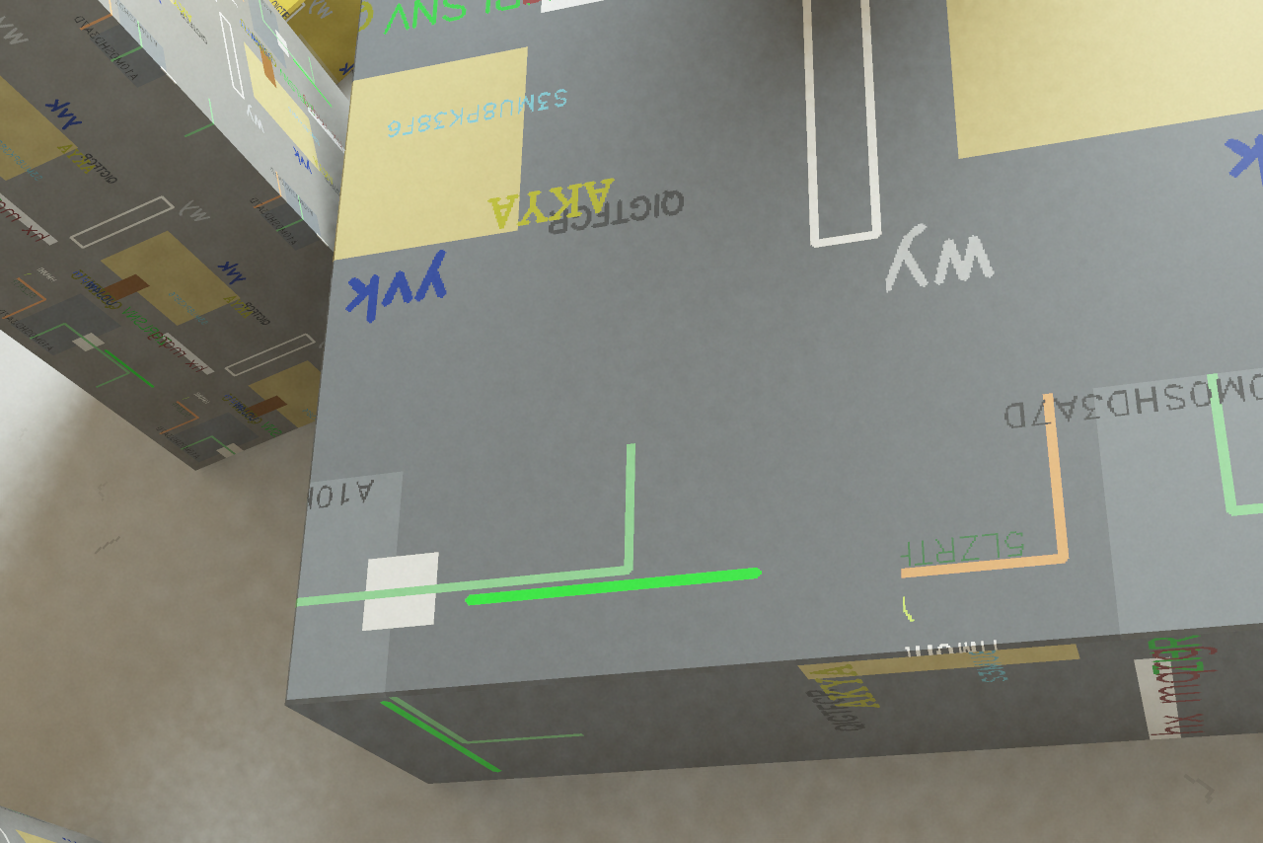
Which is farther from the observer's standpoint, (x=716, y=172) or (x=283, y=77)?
(x=283, y=77)

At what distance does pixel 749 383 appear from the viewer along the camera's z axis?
0.308 meters

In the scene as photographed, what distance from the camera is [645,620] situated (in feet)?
0.968

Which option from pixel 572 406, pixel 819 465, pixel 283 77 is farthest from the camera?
pixel 283 77

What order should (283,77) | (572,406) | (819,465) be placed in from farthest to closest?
(283,77)
(572,406)
(819,465)

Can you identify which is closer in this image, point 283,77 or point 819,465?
point 819,465

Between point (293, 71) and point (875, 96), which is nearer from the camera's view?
point (875, 96)

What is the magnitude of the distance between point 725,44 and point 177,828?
0.212 metres

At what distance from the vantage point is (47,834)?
0.351m

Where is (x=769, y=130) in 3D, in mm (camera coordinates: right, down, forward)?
(27, -57, 330)

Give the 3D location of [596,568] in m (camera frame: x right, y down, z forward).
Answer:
(-0.006, 0.026, 0.302)

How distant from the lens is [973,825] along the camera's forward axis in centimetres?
32.7

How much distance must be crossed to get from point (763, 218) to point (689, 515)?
2.41 inches

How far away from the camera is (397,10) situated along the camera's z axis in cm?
37.5

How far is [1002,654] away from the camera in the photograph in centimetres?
27.6

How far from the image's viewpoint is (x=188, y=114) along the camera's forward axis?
31.7 centimetres

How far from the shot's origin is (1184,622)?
0.872ft

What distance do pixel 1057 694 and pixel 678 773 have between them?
0.088 metres

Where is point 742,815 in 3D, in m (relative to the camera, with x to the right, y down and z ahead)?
(0.023, 0.080, 0.342)

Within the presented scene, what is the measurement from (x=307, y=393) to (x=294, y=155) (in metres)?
0.067

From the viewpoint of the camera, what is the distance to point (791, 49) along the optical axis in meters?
0.336

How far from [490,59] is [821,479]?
0.126 meters

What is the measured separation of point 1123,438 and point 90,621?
0.256 m
